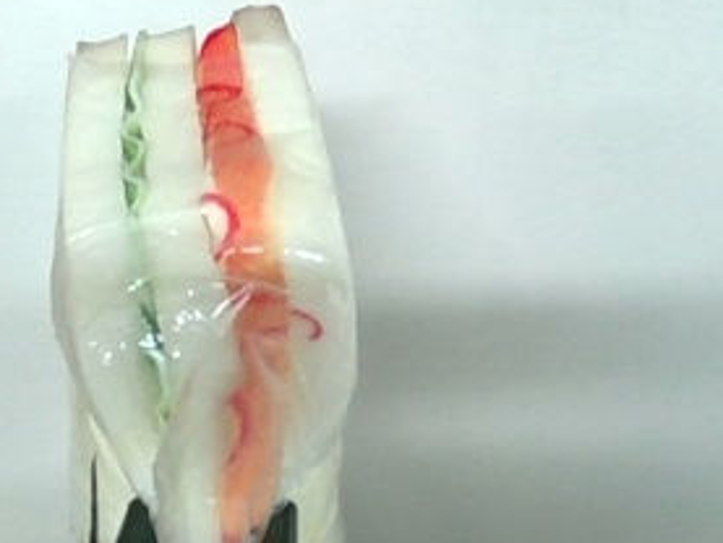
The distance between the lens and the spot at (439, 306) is 32.8 cm.
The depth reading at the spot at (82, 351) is 15.4 cm.
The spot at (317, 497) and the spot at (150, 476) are 3.0 cm apart.
